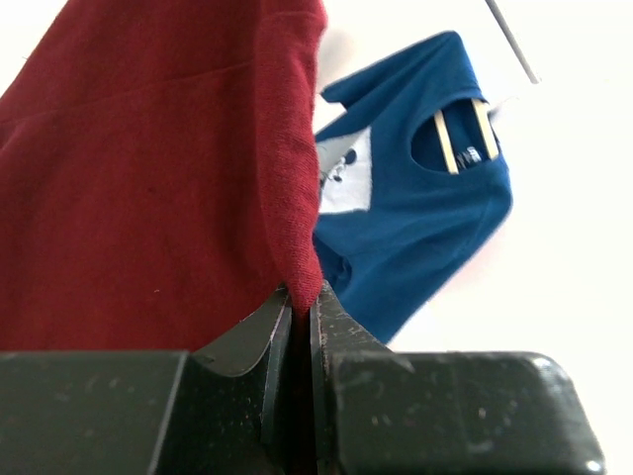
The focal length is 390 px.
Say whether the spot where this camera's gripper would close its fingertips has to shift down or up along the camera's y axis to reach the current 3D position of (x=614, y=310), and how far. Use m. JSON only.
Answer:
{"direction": "down", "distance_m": 0.087}

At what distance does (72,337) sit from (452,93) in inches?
22.44

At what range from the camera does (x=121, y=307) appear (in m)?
0.16

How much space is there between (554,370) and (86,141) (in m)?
0.20

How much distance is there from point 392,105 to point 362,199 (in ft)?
0.53

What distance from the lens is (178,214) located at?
160 mm

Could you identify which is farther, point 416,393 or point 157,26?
point 157,26

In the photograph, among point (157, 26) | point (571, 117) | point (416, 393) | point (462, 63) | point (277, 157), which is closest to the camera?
point (416, 393)

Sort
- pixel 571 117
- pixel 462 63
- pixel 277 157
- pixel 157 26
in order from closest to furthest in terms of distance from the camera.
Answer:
1. pixel 277 157
2. pixel 157 26
3. pixel 462 63
4. pixel 571 117

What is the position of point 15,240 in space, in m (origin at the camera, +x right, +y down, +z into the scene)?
(-0.142, -0.001, 0.178)

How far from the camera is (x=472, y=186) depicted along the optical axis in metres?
0.53

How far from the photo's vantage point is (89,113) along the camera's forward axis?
0.18 metres

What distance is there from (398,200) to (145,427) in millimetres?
593

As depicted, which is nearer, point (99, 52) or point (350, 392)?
point (350, 392)

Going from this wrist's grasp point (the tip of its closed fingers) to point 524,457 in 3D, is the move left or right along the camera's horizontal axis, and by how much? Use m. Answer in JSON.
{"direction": "right", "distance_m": 0.021}

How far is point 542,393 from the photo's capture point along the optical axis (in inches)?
1.24

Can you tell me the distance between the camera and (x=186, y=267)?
15.5 cm

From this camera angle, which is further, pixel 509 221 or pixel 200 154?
pixel 509 221

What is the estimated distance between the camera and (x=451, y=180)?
21.53 inches

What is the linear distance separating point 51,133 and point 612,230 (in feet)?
2.33

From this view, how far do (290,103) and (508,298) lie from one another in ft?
2.20

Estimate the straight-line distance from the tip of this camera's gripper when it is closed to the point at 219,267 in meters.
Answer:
0.03

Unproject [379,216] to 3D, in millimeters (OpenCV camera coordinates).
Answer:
(94, -42, 607)

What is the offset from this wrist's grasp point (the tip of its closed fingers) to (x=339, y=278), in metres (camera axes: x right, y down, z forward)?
(0.039, 0.041, 0.474)

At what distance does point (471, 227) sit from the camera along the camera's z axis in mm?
520

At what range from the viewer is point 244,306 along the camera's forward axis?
5.75 inches

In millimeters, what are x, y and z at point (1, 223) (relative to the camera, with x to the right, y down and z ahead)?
(-149, -9, 180)
